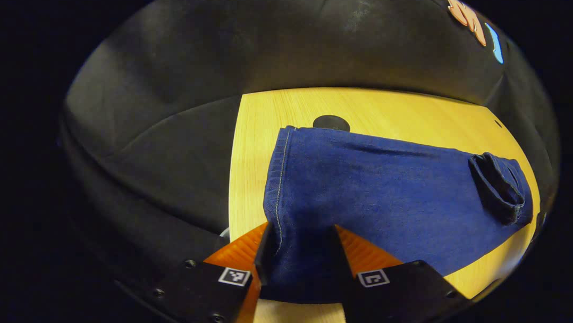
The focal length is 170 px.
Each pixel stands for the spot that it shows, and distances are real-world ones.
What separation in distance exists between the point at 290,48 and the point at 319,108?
0.131 m

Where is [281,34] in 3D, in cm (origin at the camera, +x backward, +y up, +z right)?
(-19.7, 22.7, -1.6)

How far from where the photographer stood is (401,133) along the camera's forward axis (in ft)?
0.718

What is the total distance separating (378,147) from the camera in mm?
190

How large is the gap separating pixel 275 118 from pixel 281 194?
147 millimetres

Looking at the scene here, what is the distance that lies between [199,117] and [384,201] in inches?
14.52

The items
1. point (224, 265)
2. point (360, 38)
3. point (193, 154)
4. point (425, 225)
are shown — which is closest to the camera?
point (224, 265)

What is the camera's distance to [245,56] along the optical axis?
0.231 meters

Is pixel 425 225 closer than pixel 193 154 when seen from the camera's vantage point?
Yes

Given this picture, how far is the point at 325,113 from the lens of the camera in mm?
258

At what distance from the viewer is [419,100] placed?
27.6cm

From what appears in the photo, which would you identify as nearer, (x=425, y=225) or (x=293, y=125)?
(x=425, y=225)

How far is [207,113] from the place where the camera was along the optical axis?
1.052 feet

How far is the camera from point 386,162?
18.3 centimetres

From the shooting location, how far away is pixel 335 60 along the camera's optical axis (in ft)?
0.813

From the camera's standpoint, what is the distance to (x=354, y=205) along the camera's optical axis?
15.8 centimetres

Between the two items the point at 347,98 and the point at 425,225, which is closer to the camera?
the point at 425,225

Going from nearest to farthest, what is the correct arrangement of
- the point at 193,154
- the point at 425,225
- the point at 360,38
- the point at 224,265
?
the point at 224,265 < the point at 425,225 < the point at 360,38 < the point at 193,154

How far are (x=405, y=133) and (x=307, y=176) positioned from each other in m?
0.181

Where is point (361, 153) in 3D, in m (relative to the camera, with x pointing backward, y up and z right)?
(-0.193, 0.011, 0.092)

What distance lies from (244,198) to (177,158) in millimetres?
223

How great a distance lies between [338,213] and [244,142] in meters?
0.162

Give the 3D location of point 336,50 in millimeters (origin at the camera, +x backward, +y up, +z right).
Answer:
(-228, 220, 80)
